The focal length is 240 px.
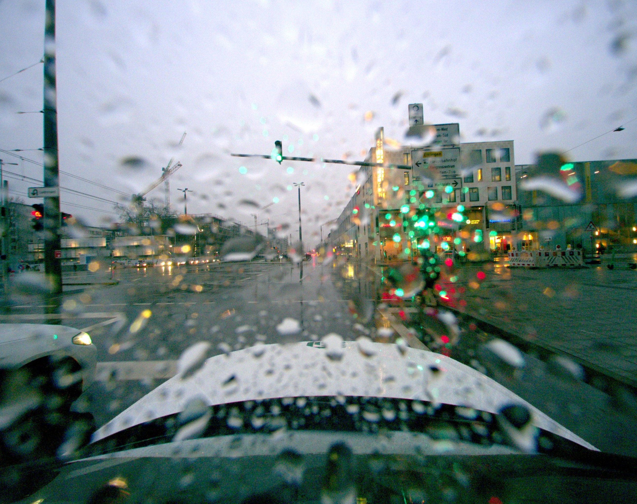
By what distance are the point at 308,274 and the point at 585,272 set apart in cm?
1621

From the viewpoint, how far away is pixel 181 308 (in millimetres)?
6759

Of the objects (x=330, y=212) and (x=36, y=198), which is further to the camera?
(x=330, y=212)

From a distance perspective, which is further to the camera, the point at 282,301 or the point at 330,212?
the point at 330,212

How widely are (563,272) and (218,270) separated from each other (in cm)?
4227

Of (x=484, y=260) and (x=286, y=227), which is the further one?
(x=286, y=227)

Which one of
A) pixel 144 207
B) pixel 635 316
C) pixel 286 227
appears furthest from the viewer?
pixel 144 207

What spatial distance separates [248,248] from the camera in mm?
45555

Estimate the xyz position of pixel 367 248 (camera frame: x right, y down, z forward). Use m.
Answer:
(9.59, -0.53, 51.00)

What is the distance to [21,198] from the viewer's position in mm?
9171

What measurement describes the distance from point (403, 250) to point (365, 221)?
11401mm

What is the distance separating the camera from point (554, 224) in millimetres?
16024

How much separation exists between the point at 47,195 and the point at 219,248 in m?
51.0

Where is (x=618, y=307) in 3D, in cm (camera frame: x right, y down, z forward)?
(640, 122, 516)

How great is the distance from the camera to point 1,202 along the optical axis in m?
8.85

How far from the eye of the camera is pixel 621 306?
519 cm

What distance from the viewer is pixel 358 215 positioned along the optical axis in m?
60.5

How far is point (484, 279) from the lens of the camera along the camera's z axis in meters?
10.5

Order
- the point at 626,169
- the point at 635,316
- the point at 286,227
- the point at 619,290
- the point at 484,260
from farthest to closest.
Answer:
the point at 626,169 > the point at 286,227 > the point at 484,260 > the point at 619,290 > the point at 635,316

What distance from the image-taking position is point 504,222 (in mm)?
46952

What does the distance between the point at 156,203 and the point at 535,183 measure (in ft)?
337

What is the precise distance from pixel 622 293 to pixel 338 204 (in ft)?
167

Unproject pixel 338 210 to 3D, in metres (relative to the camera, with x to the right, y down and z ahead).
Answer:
(3.60, -9.26, 55.84)
